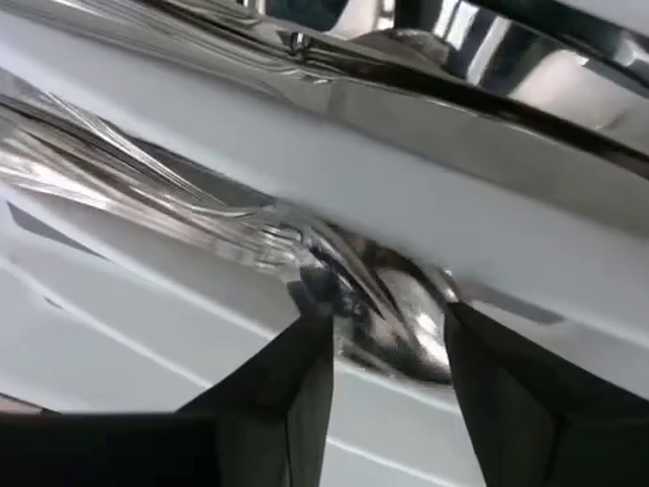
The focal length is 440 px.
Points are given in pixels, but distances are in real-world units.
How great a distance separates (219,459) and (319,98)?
0.092 metres

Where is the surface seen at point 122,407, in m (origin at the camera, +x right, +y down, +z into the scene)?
(-0.104, 0.085, 0.230)

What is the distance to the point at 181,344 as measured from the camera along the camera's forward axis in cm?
19.4

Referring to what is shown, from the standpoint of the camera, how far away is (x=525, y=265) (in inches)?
4.08

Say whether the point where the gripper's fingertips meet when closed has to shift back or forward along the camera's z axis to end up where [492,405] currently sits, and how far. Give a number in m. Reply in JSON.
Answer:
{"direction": "back", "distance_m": 0.032}

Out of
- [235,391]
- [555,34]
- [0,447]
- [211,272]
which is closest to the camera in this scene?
[0,447]

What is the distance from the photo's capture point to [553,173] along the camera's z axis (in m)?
0.108

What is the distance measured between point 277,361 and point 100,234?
0.106 m

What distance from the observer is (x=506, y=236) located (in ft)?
0.346

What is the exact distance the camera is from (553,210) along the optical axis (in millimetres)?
109

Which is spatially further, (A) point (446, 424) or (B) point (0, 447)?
(A) point (446, 424)

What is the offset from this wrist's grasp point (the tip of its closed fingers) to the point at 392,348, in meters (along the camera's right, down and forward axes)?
(0.005, 0.013, 0.026)

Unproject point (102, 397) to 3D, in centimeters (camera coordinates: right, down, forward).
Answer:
(-11.5, 8.0, 23.1)

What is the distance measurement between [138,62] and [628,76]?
0.112m

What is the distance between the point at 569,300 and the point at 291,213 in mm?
74

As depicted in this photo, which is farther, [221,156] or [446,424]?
[446,424]

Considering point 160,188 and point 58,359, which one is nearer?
point 160,188

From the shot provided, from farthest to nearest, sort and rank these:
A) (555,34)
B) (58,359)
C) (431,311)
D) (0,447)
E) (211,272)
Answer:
1. (58,359)
2. (211,272)
3. (431,311)
4. (555,34)
5. (0,447)

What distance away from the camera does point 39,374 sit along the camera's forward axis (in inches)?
9.15

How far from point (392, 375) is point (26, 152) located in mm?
138

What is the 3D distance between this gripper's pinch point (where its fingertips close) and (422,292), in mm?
21

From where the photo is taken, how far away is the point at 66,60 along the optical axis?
112 millimetres

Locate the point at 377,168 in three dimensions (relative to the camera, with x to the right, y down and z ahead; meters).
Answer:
(0.013, -0.018, 0.108)

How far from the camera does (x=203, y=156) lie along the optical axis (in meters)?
0.107

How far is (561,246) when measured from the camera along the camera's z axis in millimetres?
105

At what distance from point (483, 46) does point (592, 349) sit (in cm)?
10.5

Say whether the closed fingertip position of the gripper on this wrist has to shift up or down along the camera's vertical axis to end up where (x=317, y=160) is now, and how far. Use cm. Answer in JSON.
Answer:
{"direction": "up", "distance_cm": 3.9}
